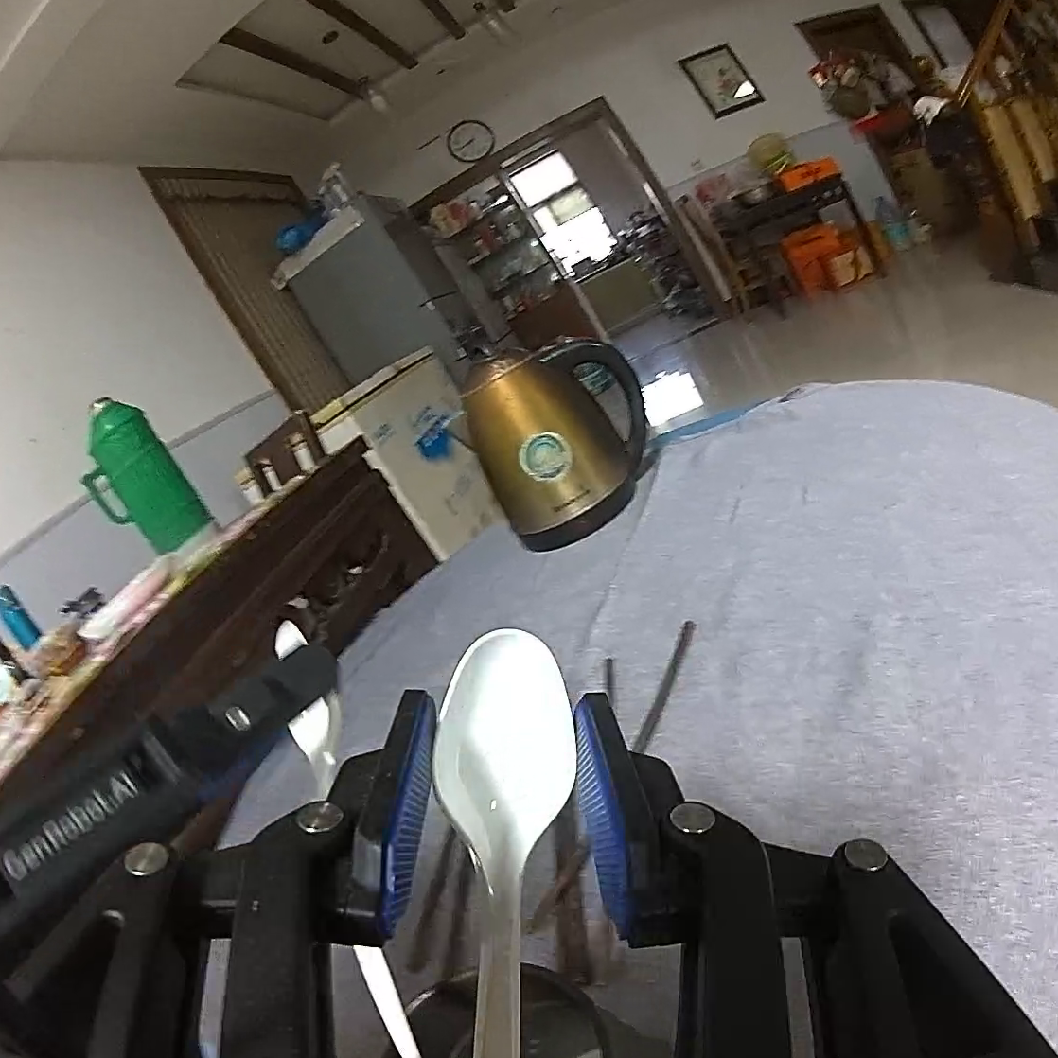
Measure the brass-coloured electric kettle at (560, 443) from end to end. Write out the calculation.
Real size ≈ 21.0 cm
Edge pixels: (534, 353), (587, 535)
Size in pixels = √((587 - 534)² + (535 - 353)²) = 190 px
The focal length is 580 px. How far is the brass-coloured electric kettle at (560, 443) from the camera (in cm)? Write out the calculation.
Distance = focal length × real size / size in pixels = 580 × 21.0 / 190 = 64.1 cm
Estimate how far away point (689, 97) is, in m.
3.306
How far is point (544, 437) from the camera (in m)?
0.605
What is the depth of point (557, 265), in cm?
427.1
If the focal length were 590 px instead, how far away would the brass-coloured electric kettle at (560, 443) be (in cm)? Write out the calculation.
Distance = focal length × real size / size in pixels = 590 × 21.0 / 190 = 65.2 cm
